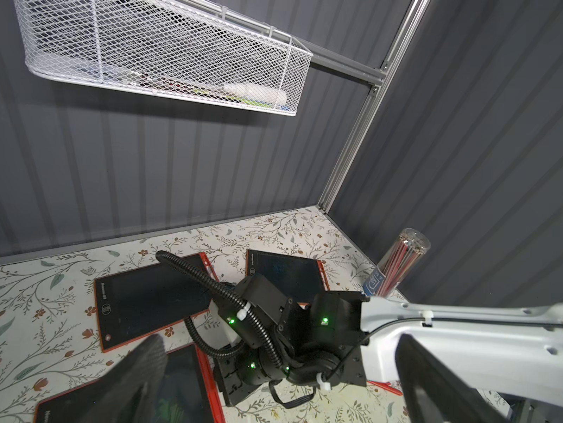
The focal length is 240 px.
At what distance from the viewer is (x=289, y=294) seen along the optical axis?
1.896 ft

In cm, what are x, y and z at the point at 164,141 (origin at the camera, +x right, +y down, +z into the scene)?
(-25.0, -14.0, 50.1)

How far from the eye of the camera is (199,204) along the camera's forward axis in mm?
649

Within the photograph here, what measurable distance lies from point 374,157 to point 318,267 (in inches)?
15.49

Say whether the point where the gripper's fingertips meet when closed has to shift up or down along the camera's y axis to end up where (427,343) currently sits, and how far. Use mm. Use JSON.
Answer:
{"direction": "down", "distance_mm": 56}

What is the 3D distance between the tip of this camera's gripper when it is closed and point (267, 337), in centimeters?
17.6

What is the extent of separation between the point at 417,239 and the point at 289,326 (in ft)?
1.40

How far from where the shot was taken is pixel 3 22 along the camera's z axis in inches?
11.88

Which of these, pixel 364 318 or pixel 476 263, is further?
pixel 476 263

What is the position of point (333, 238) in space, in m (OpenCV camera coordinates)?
(0.175, 0.086, 0.805)

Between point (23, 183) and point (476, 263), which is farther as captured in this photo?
point (476, 263)

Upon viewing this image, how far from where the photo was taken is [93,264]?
48.4 cm

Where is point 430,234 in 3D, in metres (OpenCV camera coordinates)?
(0.423, 0.061, 0.683)

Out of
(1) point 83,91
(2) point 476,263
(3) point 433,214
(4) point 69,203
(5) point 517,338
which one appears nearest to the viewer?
(5) point 517,338

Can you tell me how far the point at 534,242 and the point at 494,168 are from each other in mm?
169

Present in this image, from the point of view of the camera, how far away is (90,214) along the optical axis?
0.51 m

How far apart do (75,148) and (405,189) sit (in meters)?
0.81

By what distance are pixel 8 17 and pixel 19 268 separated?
383 millimetres

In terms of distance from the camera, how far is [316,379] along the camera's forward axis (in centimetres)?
22.7

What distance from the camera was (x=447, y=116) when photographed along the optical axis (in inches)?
24.31

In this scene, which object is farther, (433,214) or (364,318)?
(433,214)

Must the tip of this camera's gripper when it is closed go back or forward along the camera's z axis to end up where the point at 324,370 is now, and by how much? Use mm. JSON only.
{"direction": "forward", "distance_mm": 129}

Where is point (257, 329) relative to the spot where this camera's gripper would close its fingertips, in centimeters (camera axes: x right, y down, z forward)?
(-2.5, 6.7, 15.7)

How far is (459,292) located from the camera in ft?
2.10

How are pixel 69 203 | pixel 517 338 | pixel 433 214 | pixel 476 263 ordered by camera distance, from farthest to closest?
pixel 433 214, pixel 476 263, pixel 69 203, pixel 517 338

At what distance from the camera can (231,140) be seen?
0.58 meters

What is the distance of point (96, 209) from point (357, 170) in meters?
0.77
